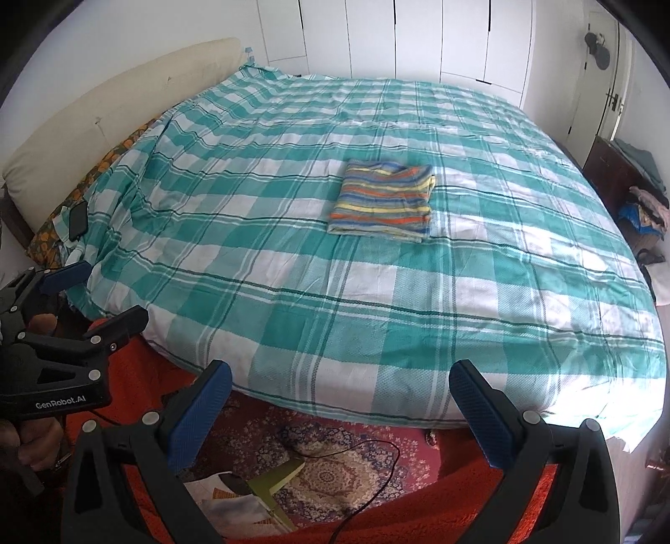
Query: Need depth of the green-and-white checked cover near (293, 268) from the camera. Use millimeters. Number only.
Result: 429
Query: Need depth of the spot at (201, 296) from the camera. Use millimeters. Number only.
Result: 407
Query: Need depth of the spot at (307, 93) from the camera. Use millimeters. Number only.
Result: 1068
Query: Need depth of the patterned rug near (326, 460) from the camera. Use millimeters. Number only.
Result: 624
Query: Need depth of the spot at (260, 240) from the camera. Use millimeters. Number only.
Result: 478
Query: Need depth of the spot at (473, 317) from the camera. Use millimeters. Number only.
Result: 340
